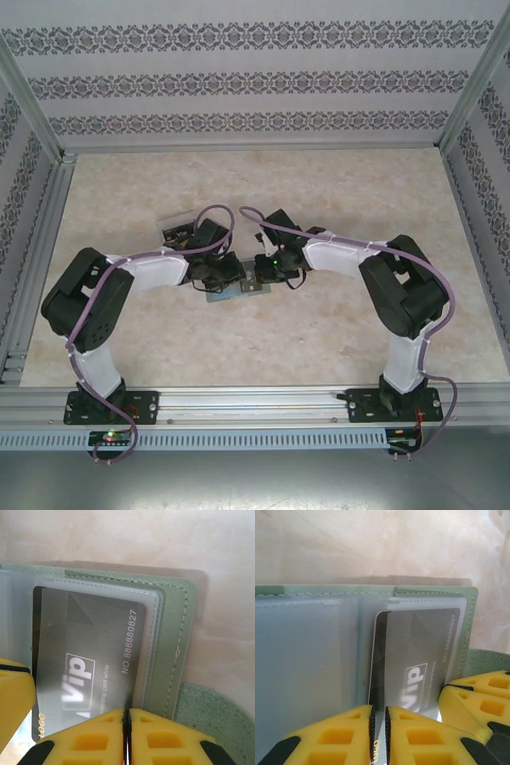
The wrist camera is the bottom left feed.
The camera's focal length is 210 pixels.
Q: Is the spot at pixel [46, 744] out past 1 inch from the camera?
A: Yes
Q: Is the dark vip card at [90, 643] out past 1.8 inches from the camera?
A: Yes
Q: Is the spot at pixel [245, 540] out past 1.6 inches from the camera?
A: Yes
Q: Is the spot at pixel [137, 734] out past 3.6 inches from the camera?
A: No
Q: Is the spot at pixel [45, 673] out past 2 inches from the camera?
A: Yes
